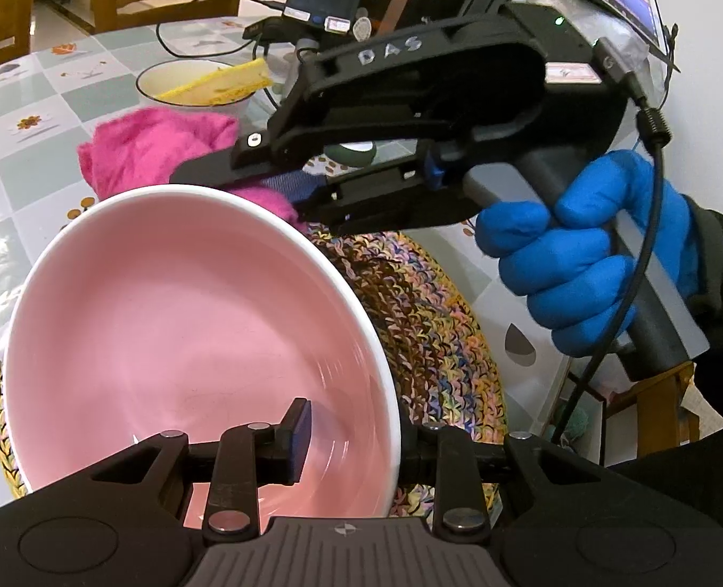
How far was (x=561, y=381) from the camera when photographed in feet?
1.073

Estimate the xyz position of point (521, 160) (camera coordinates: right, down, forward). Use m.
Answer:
(0.067, -0.056, 0.151)

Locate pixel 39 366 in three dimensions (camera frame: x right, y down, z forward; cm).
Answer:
(-12.8, 2.8, 11.8)

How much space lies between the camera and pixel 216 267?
13.9cm

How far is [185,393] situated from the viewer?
152 millimetres

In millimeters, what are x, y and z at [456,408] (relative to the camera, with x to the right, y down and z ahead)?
(63, 76, 251)

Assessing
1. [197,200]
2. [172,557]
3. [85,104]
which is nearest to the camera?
[172,557]

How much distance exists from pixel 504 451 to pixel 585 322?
3.06 inches

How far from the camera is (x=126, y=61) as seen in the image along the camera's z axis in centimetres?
41.7

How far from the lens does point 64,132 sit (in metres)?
0.297

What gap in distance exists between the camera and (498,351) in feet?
1.040

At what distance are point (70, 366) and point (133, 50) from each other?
21.59 inches

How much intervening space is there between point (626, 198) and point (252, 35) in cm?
53.1

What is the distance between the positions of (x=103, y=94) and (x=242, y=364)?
1.379ft

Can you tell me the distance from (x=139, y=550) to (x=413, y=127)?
0.497 feet

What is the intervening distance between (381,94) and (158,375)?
0.141 metres

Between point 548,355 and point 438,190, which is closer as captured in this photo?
point 438,190

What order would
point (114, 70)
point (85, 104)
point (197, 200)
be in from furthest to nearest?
point (114, 70)
point (85, 104)
point (197, 200)

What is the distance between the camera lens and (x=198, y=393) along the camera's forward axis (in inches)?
5.98

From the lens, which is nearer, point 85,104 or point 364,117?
point 364,117

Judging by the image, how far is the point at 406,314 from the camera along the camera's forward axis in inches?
11.13

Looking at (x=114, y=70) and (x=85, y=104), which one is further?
(x=114, y=70)

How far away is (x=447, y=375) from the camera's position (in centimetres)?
26.3
